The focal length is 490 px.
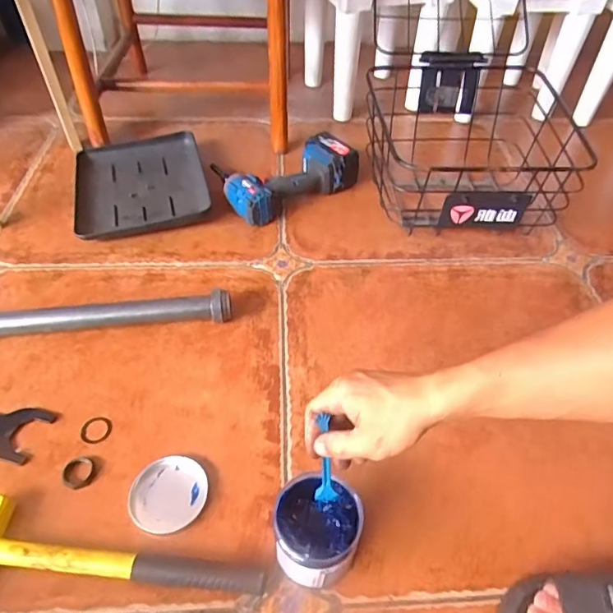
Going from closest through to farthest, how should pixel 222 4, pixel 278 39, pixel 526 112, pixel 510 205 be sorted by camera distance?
pixel 510 205, pixel 278 39, pixel 526 112, pixel 222 4

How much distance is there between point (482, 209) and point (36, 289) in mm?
694

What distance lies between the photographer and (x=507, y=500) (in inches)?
22.59

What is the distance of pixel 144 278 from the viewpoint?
779 mm

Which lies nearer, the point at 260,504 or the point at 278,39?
the point at 260,504

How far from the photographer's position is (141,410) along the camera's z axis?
2.048 feet

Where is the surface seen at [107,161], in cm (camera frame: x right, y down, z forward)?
(-38.3, -27.8, 94.9)

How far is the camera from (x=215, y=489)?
22.23 inches

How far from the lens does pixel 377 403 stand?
15.41 inches

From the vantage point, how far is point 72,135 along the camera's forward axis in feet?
3.217

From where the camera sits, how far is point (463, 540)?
54.1cm

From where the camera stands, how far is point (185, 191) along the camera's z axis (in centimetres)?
89.1

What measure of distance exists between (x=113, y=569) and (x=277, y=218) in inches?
23.03

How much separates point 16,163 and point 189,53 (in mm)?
657

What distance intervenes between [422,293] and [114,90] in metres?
0.731

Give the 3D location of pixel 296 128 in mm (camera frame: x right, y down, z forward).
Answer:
(-23, -392, 1087)

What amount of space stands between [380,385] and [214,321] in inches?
14.63

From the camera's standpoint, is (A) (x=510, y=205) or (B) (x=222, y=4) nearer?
(A) (x=510, y=205)

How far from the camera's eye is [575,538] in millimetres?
545

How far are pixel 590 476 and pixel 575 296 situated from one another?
0.297 m

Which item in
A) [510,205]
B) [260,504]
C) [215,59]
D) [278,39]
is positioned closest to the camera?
[260,504]

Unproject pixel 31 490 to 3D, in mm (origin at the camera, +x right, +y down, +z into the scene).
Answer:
(-306, 204, 550)

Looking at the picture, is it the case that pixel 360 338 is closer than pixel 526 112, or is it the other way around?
pixel 360 338
